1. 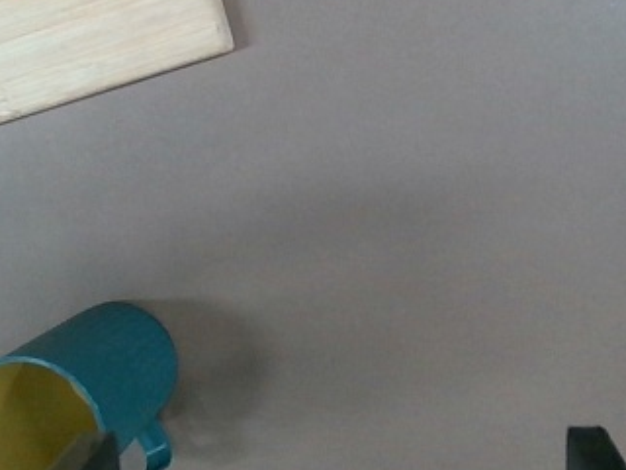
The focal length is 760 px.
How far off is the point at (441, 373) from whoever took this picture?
approx. 17.3 inches
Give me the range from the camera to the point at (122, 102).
approx. 17.7 inches
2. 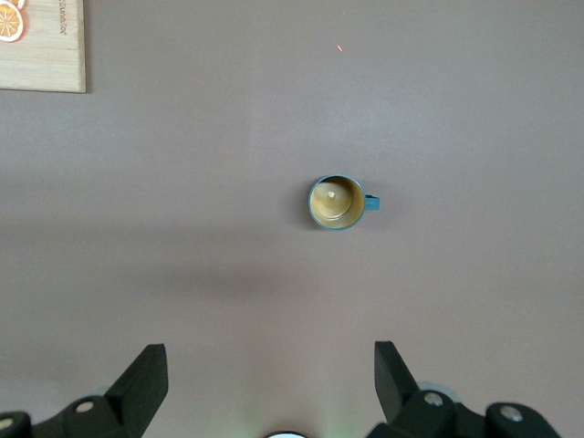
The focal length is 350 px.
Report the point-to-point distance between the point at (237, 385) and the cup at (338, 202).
approx. 15.2 inches
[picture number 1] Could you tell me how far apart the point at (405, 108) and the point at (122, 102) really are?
approx. 6.6 inches
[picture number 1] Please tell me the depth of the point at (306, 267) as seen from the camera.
approx. 17.6 inches
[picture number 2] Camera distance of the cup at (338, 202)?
approx. 23.5 inches
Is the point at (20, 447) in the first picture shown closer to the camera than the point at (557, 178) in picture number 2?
yes
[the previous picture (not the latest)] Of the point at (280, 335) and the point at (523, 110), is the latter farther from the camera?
no
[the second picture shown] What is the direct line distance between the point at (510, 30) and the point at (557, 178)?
approx. 9.9 inches
